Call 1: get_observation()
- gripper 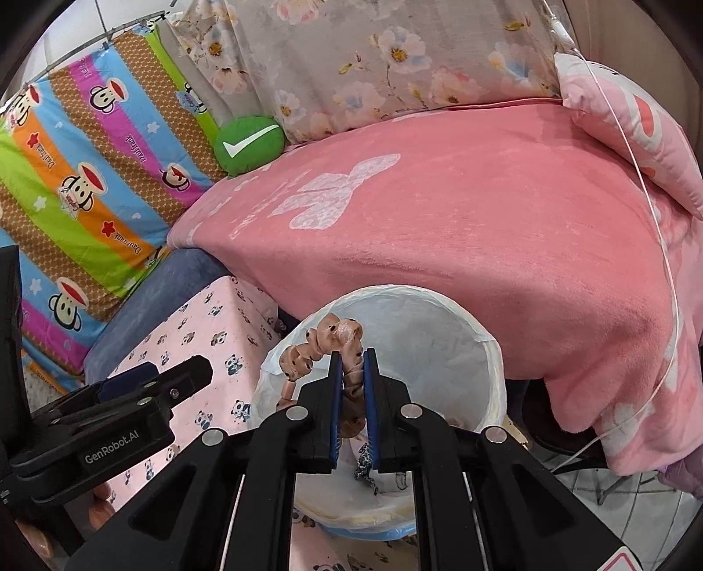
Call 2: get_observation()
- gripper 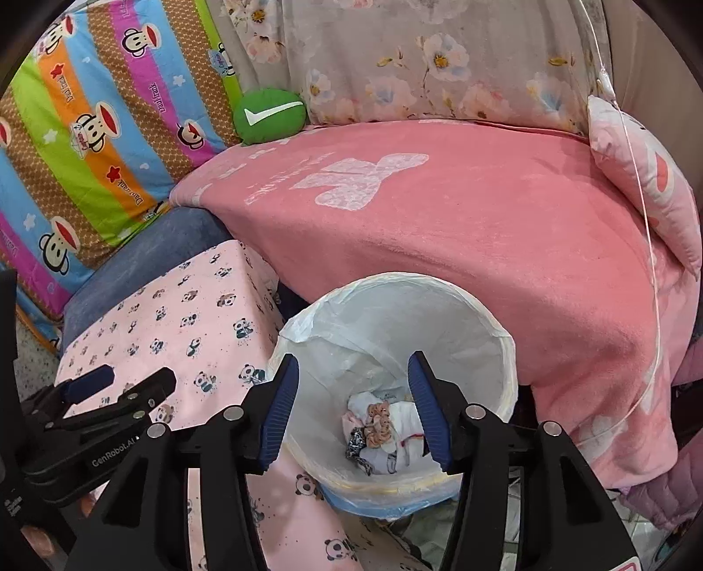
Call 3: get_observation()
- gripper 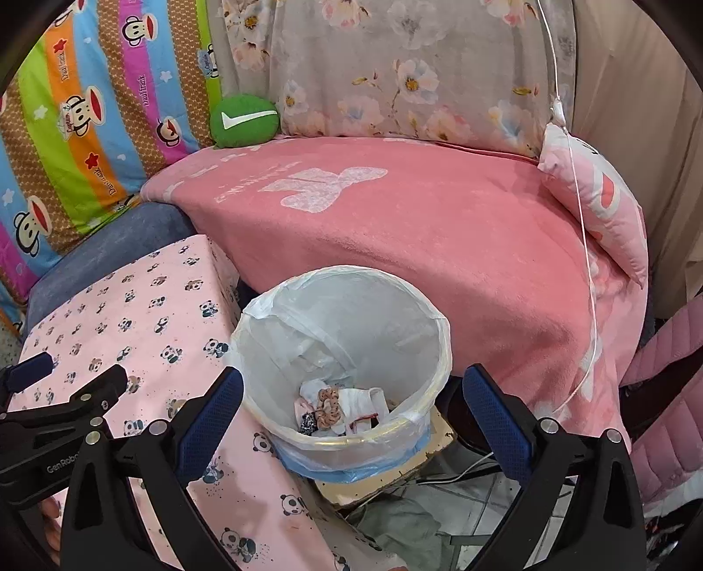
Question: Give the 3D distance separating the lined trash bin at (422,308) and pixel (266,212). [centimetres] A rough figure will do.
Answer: about 34 cm

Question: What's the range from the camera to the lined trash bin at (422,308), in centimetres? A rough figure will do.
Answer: about 32 cm

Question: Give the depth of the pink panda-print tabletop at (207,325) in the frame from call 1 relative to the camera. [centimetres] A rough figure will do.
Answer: about 44 cm

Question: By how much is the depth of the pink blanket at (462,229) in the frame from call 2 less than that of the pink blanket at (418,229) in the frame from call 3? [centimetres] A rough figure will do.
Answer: 8 cm

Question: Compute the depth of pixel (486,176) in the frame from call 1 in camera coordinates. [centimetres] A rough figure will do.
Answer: about 34 cm

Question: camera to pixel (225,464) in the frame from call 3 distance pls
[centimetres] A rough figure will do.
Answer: about 20 cm

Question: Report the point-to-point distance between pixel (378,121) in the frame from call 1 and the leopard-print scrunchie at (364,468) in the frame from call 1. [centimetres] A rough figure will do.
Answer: about 103 cm

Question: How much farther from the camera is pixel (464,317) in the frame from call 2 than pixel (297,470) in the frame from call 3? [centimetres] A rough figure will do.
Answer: 6 cm

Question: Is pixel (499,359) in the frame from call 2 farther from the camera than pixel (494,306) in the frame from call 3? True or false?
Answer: false

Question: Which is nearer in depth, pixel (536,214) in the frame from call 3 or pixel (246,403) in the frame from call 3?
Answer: pixel (246,403) in the frame from call 3

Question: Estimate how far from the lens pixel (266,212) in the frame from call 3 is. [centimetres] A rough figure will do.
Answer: about 48 cm

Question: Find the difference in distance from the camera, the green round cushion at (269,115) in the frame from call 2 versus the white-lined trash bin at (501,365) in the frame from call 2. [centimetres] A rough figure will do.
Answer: about 78 cm

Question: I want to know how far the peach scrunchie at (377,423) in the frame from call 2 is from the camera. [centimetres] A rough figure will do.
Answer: about 37 cm

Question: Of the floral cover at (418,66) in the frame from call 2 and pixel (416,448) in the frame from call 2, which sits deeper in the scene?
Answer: the floral cover at (418,66) in the frame from call 2

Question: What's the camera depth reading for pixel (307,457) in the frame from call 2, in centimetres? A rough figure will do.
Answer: about 20 cm

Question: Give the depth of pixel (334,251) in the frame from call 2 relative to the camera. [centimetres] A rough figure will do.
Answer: about 43 cm

